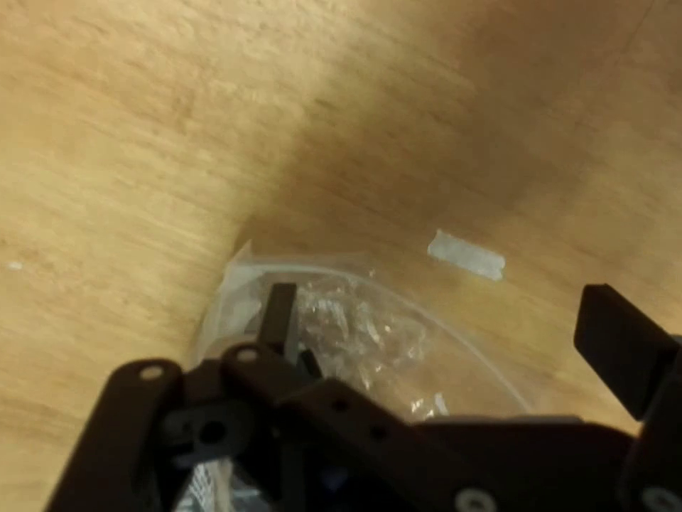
Input: I need to know: is pixel <574, 180> over 31 centimeters from the camera? Yes or no?
Output: no
Input: I need to know: is pixel <432, 284> over 13 centimeters from the camera? Yes or no?
Output: yes
Input: I need to know: is pixel <336, 112> over 40 centimeters from the camera? Yes or no?
Output: no
Input: I need to know: is pixel <64, 23> over 10 centimeters from the camera? Yes or no?
Output: yes
Input: I need to know: is pixel <185, 177> over 10 centimeters from the camera? Yes or no?
Output: yes
Input: I need to know: is pixel <448, 364> over 20 centimeters from the camera? Yes or no?
Output: yes
Input: distance from pixel <432, 284> to pixel <448, 364> (cm)?
Output: about 4.6 centimeters
